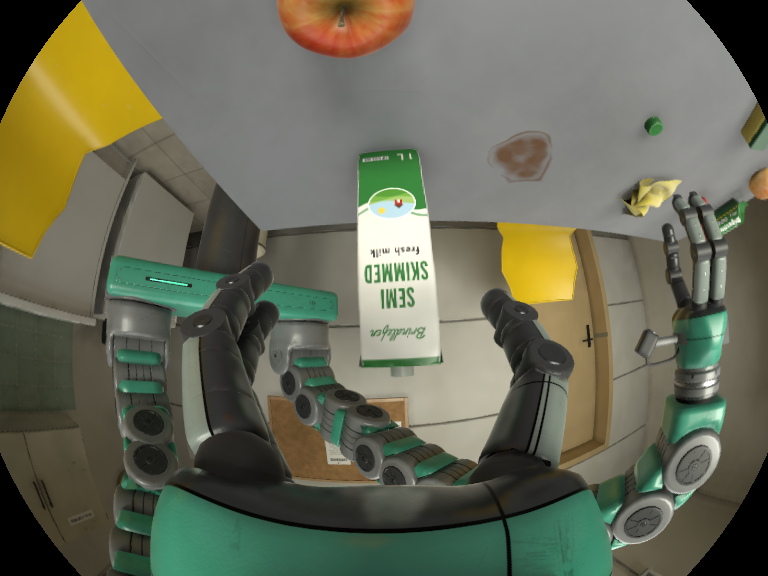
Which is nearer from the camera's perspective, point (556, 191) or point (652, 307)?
point (556, 191)

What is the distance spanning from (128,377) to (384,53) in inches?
23.80

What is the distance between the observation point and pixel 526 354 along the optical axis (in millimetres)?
77

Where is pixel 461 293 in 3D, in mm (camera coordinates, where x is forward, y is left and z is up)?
(1592, -506, -36)

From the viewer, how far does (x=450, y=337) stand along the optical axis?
1526mm

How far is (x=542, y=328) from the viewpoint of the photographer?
91mm

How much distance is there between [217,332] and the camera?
0.207ft

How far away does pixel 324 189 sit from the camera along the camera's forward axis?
31.4 centimetres

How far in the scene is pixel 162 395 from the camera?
0.313 meters

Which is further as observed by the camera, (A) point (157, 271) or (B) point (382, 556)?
(A) point (157, 271)

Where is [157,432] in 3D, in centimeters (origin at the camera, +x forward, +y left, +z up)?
(23.1, 35.3, -22.5)

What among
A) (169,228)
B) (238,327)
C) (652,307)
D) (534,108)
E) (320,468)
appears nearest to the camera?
(238,327)

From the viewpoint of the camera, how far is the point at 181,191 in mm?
1172

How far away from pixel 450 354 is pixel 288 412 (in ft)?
3.594

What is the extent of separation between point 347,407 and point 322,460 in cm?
123.8

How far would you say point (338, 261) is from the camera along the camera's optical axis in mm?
1639

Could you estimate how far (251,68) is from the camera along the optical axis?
12.7cm

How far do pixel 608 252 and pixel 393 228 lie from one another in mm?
2580

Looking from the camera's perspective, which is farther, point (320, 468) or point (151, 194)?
point (320, 468)

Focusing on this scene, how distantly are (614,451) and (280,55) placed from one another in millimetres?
2980

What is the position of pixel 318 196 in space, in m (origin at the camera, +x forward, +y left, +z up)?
(0.329, 0.092, 0.128)

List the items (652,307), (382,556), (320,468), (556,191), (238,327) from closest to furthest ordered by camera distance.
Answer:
(382,556) → (238,327) → (556,191) → (320,468) → (652,307)

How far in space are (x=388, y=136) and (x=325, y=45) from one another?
0.152m
